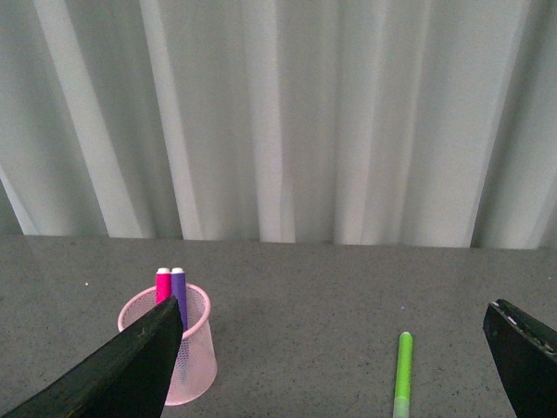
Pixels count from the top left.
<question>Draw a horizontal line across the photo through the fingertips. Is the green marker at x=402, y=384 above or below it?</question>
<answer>In the photo, the green marker at x=402, y=384 is below the fingertips.</answer>
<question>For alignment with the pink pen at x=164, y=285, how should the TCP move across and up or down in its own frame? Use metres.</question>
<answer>The in-plane displacement from the gripper axis to the pink pen at x=164, y=285 amounts to 0.145 metres to the left and 0.173 metres down.</answer>
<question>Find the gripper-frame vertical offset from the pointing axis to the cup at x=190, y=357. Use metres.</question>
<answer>For the arm to point straight at the cup at x=190, y=357, its up/down shift in the gripper frame is 0.218 metres down.</answer>
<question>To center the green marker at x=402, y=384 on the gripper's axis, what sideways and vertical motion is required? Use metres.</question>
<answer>Move the gripper 0.104 metres to the right and 0.271 metres down.</answer>
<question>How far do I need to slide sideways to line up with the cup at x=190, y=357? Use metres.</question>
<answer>It comes to 0.111 metres to the left.</answer>
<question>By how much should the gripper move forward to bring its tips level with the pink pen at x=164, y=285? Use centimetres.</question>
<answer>That'd be 22.2 centimetres.</answer>
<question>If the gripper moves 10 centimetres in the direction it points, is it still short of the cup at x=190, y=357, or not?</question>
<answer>Yes.</answer>
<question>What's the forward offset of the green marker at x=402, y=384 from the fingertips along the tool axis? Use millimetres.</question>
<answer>Something like 179 millimetres.</answer>
